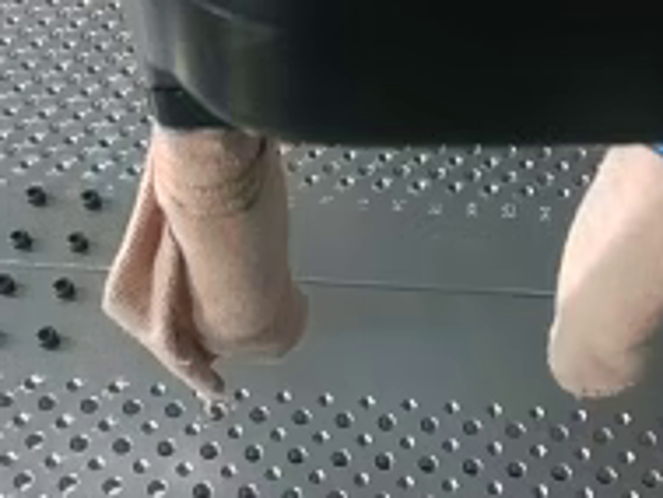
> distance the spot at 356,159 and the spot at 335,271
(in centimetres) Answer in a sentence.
The distance separating the spot at 356,159 and the spot at 335,271 is roughly 7.8 centimeters.
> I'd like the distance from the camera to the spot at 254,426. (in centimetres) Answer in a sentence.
Along the camera's viewing axis, the spot at 254,426 is 48.0 centimeters out.
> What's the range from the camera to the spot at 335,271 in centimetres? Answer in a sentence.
The camera is separated from the spot at 335,271 by 52.9 centimeters.
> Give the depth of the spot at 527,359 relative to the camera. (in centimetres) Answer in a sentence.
The photo places the spot at 527,359 at a depth of 49.5 centimeters.
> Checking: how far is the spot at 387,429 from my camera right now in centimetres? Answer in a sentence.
From the lens, the spot at 387,429 is about 48.1 centimeters away.
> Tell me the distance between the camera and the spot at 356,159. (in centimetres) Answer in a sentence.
The photo places the spot at 356,159 at a depth of 57.7 centimeters.
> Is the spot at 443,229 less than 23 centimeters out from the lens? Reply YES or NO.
NO
